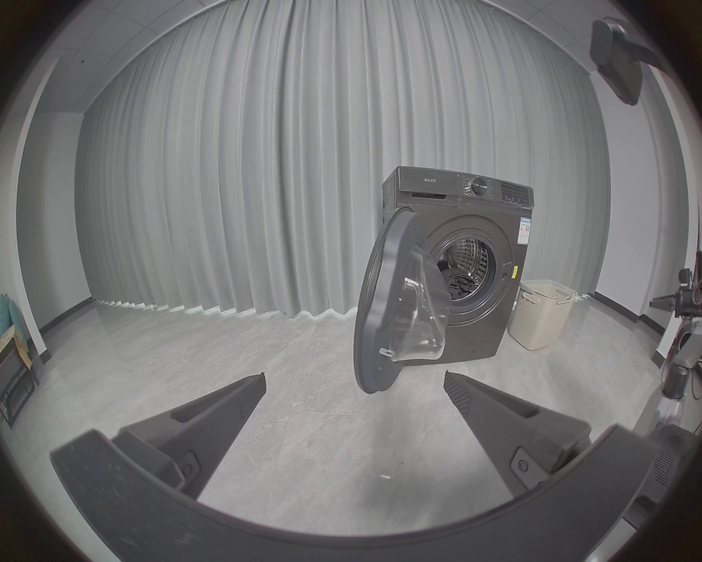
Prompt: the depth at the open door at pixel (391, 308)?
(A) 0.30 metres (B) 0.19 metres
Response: A

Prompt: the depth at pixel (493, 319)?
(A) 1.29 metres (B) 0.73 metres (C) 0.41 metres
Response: B

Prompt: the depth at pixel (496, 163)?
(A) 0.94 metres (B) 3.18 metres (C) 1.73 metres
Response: A

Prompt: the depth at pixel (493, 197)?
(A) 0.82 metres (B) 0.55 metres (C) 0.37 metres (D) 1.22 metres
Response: B

